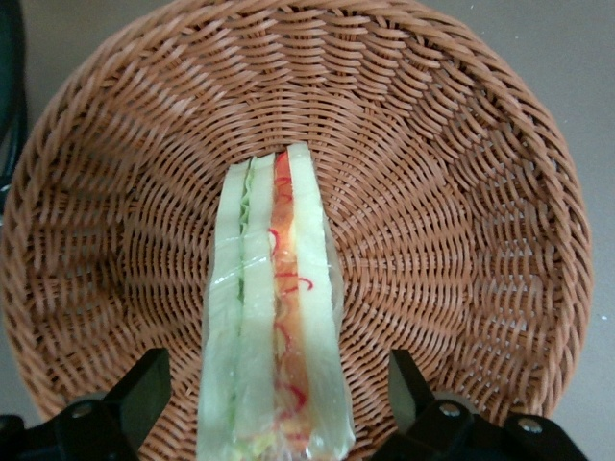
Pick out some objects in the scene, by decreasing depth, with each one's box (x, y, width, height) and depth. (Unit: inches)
1. brown wicker basket: [0, 0, 592, 460]; 8.6 in
2. wrapped sandwich: [197, 144, 158, 317]; 4.8 in

